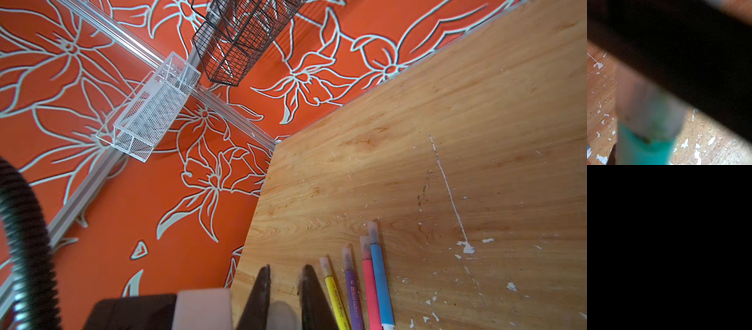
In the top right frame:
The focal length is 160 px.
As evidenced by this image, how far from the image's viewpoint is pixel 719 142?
27.8 cm

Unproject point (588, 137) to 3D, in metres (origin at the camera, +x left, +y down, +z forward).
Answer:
(0.126, 0.080, 0.236)

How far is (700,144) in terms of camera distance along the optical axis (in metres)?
0.271

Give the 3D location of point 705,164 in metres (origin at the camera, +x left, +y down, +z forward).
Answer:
(-0.047, 0.108, 0.266)

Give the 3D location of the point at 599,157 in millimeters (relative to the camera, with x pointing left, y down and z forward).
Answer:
(105, 104, 234)

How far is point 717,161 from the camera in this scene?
0.889 ft

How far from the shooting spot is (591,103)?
24.9 cm

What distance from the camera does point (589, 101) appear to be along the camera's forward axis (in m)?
0.249

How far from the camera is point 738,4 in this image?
1.176 ft

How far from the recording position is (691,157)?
0.264 m

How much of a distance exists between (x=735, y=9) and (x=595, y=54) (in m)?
0.292

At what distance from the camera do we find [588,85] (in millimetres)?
254

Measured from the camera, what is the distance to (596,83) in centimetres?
25.8
